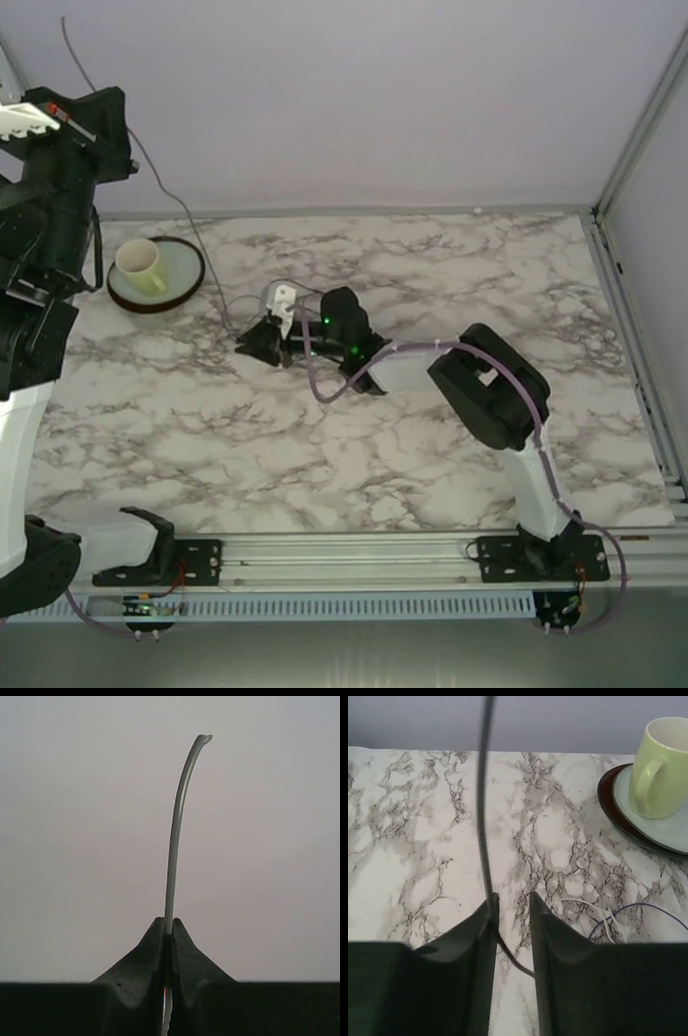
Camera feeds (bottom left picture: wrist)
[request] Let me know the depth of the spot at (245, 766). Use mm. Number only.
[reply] 605
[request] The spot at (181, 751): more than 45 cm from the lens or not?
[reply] Yes.
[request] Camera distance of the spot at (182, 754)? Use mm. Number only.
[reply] 578
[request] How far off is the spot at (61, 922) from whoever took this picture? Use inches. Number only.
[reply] 28.3
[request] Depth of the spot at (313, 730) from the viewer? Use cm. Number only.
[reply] 59.2
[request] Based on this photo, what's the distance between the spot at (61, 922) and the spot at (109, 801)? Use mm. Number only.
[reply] 284
